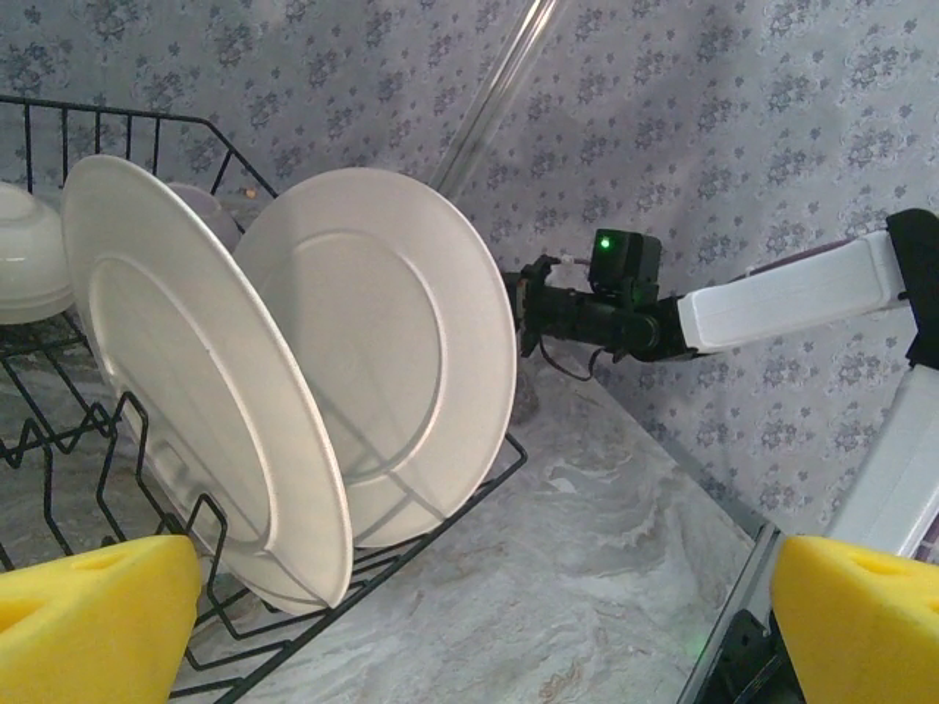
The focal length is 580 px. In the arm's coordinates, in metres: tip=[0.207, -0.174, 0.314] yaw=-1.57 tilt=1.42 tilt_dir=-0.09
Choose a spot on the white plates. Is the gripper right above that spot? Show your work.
White plates: at (389, 345)
Spot straight below the gripper: below the picture
Offset right in the picture ≈ 0.008 m
Offset up in the picture ≈ 0.237 m
Picture right, in the arm's axes = (cos(yaw), sin(yaw)) = (cos(-1.57), sin(-1.57)) = (0.001, -1.000)
Picture up, in the arm's axes = (-sin(yaw), cos(yaw)) = (1.000, 0.001)
Move = offset right · picture right + offset up · picture up = 0.008 · (0.001, -1.000) + 0.237 · (1.000, 0.001) = (0.237, -0.008) m
Goal = tip + move = (0.207, -0.174) + (0.237, -0.008) = (0.444, -0.182) m
Distance to move = √(0.237² + (-0.008)²) = 0.237 m
Lined up (within 0.02 m)? 0.237 ≥ 0.02, so no
